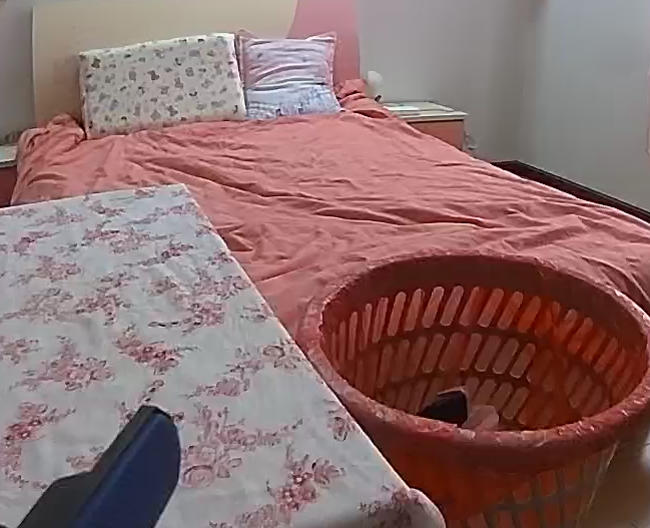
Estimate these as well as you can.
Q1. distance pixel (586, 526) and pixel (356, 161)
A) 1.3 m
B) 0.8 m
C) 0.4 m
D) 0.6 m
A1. A

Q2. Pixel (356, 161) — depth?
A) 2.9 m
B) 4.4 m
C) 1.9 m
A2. C

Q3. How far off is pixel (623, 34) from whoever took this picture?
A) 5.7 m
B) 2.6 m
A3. B

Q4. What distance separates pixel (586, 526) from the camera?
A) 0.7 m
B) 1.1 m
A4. B

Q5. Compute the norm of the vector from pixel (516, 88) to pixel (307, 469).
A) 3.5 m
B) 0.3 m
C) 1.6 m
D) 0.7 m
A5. A

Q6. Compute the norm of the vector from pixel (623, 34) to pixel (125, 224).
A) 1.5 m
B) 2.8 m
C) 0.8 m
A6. B

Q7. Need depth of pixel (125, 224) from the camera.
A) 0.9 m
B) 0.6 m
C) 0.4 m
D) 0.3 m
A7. B

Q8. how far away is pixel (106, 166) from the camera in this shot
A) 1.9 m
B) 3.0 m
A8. A

